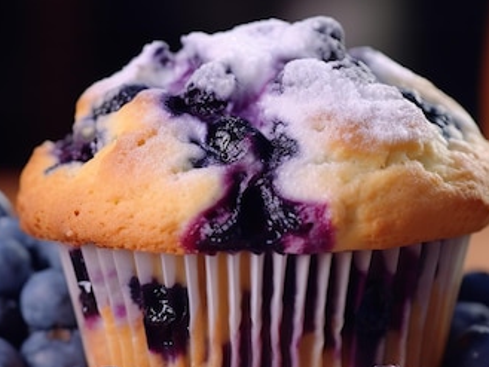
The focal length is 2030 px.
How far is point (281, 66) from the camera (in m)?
0.345
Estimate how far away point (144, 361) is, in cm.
34.8
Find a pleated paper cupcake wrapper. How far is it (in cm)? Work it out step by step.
Location: (263, 329)
Opposite edges: (82, 338), (451, 317)
Size in the image = sqrt((451 - 82)**2 + (338 - 317)**2) = 370 px
Actual size ~ 6.2 cm
Depth = focal length * actual size / size in the image = 2030 * 6.2 / 370 = 34.0 cm
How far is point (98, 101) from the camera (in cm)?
35.6
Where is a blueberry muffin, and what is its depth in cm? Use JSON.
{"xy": [262, 222], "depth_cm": 32.9}
